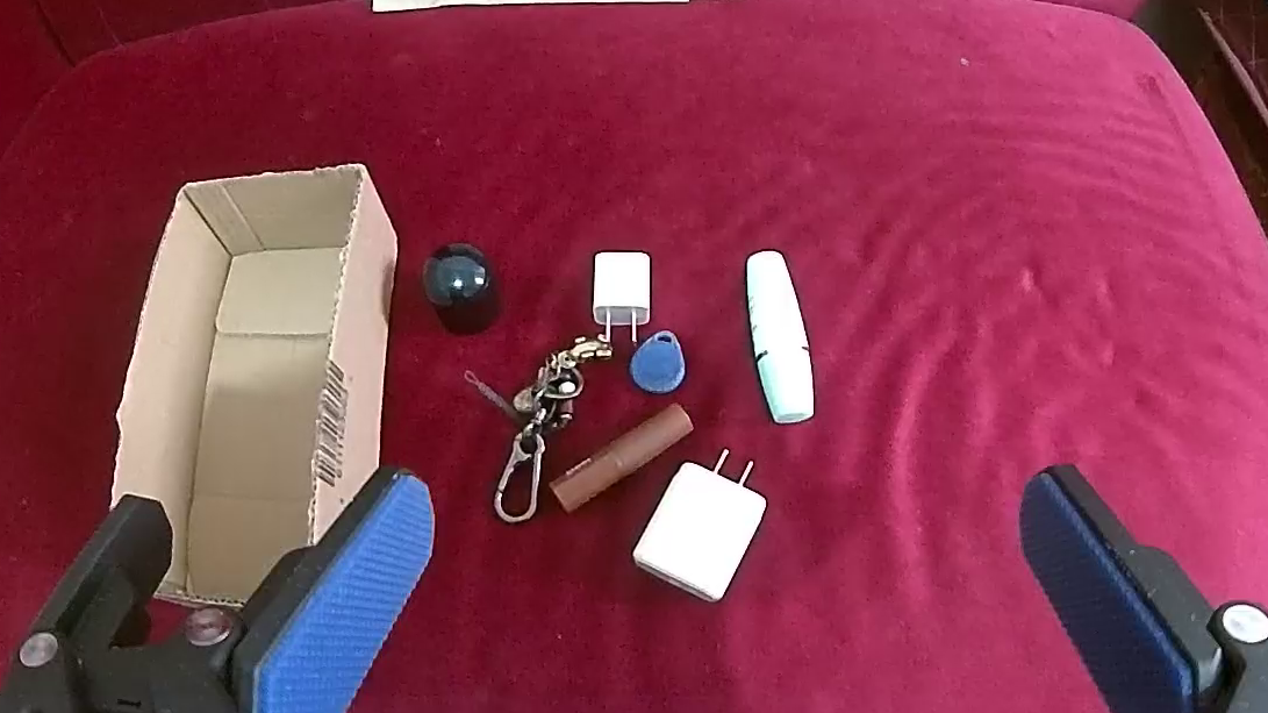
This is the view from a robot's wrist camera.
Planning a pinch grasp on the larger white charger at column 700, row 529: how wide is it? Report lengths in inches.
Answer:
1.7 inches.
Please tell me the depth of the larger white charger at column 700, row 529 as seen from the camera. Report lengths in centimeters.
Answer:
29.0 centimeters.
